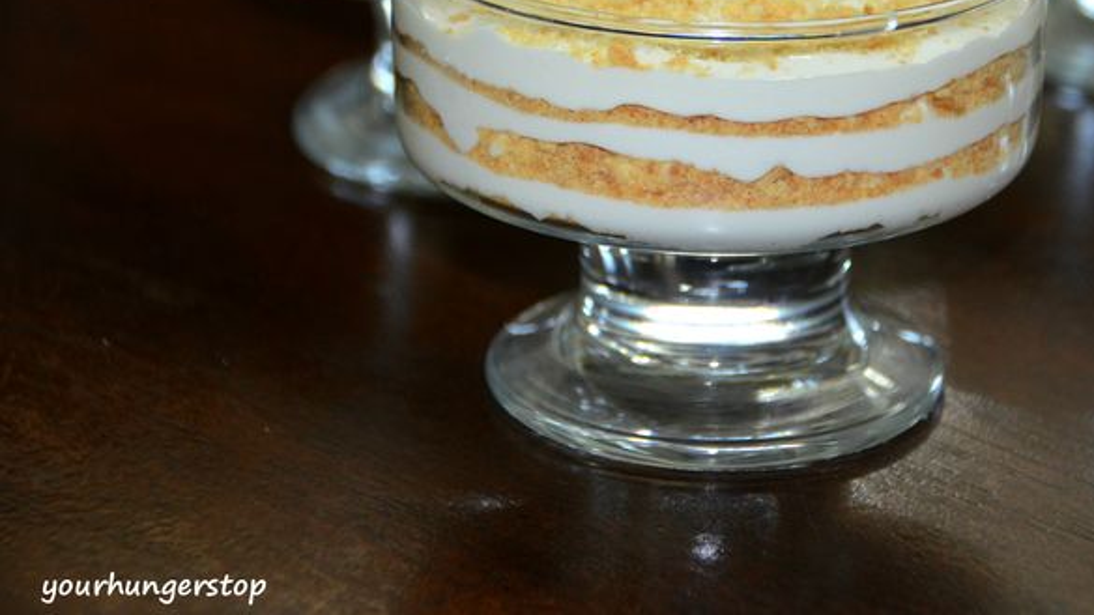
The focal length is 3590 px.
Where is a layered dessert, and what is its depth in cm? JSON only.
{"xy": [704, 92], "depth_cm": 50.0}
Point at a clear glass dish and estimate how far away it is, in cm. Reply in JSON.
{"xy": [679, 137], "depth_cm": 50.4}
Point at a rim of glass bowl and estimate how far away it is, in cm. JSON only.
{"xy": [722, 28], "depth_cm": 49.8}
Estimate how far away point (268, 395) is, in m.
0.548
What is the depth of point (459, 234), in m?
0.608
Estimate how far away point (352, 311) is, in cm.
57.6
